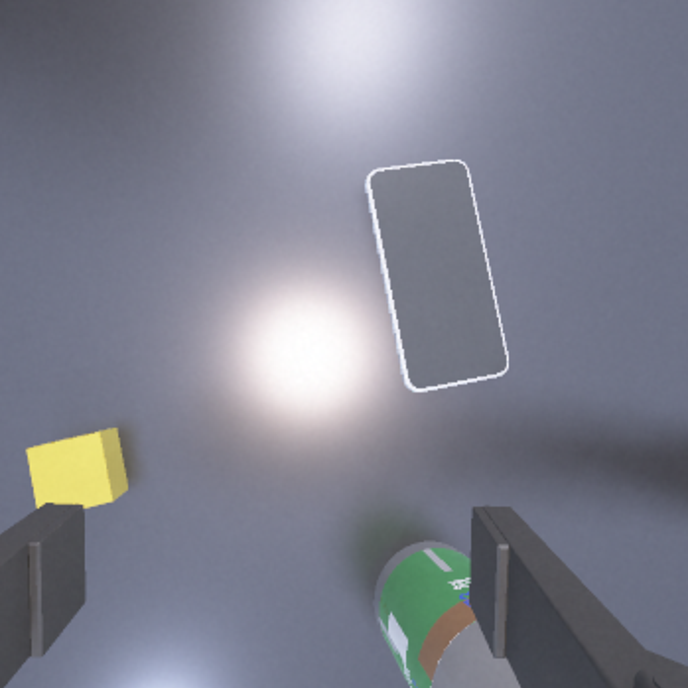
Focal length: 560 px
[request] Camera-to-block at <79, 470> range (millimeters)?
[reply] About 290 mm
[request] How far is the phone at <436, 275> away from the block at <79, 470> (millimeters)?
[reply] About 236 mm
[request] how far away is the surface at <592, 251> from the surface at <261, 584>
[millimeters]
[reply] About 308 mm
[request] What's the range from the camera to the phone at <436, 275> (millimeters)?
[reply] About 359 mm
[request] Distance from the surface at <101, 58> to the surface at <119, 265> (millimeters)?
[reply] About 133 mm
[request] Given the surface at <261, 584> and the surface at <592, 251>, return the one farther from the camera.
[reply] The surface at <592, 251>
